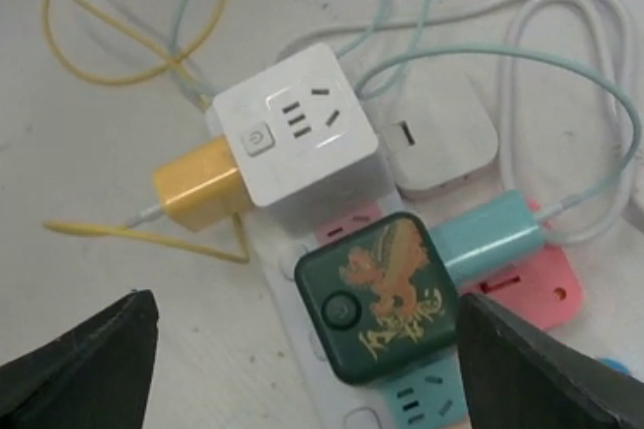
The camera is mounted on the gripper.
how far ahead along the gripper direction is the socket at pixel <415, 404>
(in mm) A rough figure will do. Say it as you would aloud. fifty-four millimetres
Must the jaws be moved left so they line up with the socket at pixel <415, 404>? no
